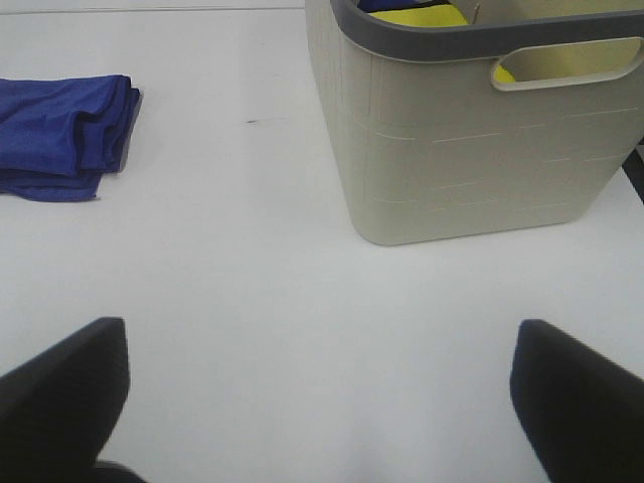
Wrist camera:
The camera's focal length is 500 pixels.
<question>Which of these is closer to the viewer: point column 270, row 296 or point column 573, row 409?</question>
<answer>Point column 573, row 409</answer>
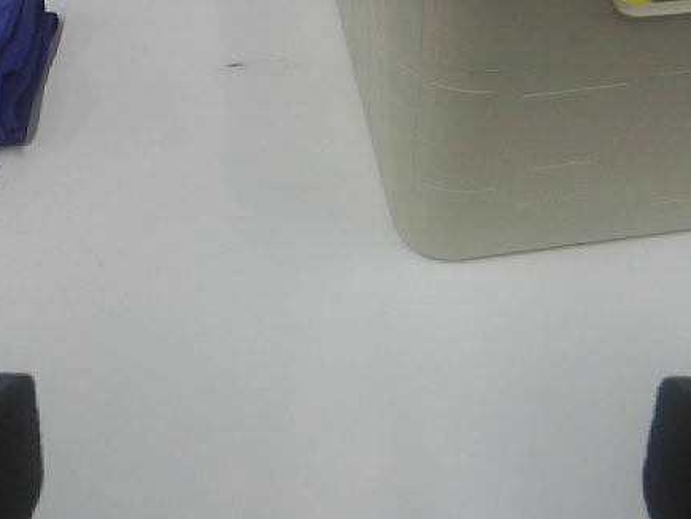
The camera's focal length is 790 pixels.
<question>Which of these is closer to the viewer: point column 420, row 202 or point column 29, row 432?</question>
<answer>Point column 29, row 432</answer>
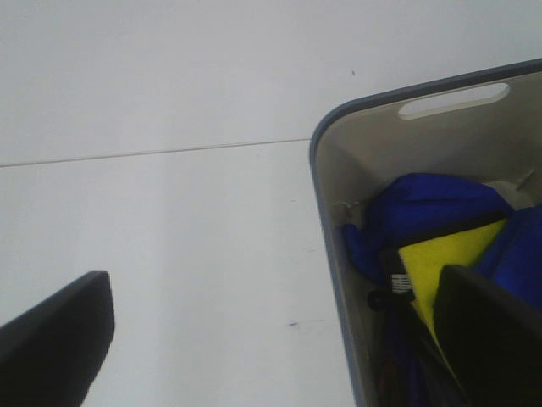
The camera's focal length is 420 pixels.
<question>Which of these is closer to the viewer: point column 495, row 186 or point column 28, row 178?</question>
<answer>Point column 495, row 186</answer>
